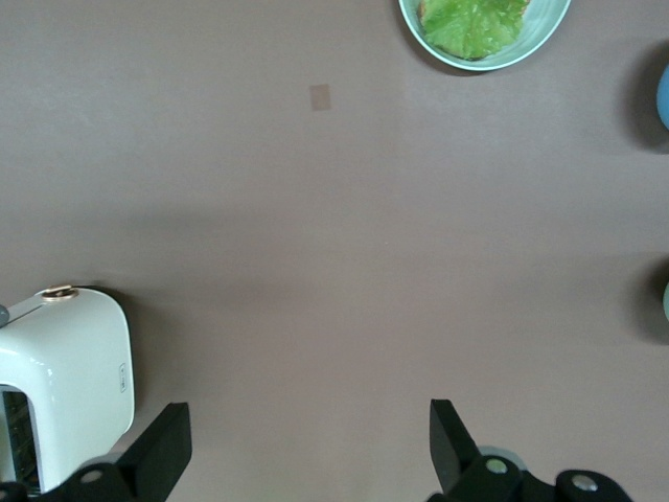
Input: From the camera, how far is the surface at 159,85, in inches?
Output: Close to 19.4 inches.
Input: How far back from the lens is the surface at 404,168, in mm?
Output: The camera is 516 millimeters from the surface at 404,168.
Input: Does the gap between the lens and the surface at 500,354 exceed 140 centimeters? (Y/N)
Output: N.
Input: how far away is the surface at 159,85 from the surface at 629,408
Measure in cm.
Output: It's about 79.1 centimeters.
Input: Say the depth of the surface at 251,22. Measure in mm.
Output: I'd say 477 millimeters.
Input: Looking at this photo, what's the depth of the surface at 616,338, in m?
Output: Roughly 0.569 meters from the viewpoint.
